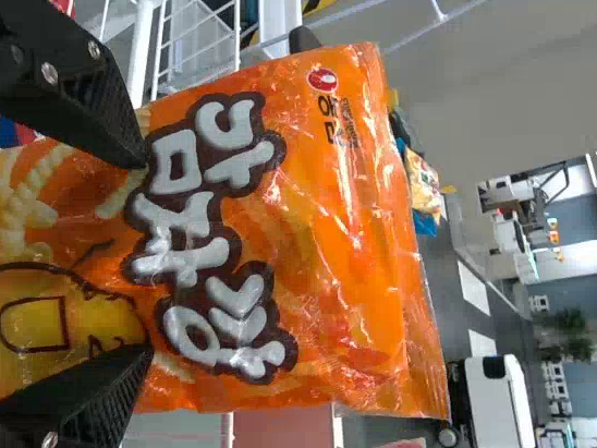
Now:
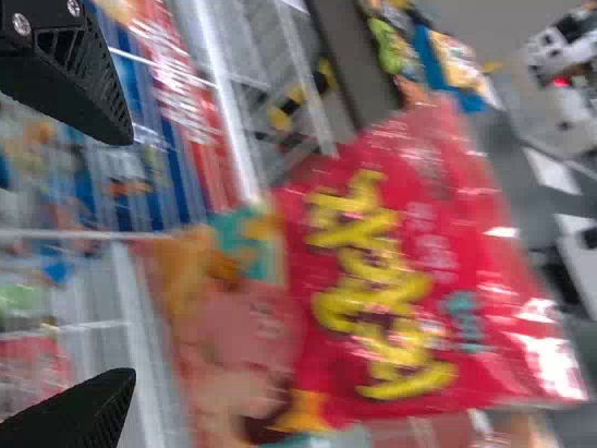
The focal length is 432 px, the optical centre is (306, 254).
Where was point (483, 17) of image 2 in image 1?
[455, 147]
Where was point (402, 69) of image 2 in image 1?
hidden
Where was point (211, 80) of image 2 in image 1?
hidden
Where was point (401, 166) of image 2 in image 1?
out of view
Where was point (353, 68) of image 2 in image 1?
hidden
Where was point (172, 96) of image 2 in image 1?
hidden
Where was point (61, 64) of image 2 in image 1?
on the gripper
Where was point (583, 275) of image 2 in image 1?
[477, 399]
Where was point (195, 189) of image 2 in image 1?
hidden
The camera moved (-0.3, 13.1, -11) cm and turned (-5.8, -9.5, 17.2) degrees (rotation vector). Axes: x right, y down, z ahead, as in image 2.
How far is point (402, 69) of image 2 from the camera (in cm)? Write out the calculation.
Same point in image 1: hidden, so can't triangulate
Depth ≈ 118.3 cm
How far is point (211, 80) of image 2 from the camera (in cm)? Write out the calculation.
Same point in image 1: hidden, so can't triangulate
Depth ≈ 41.3 cm
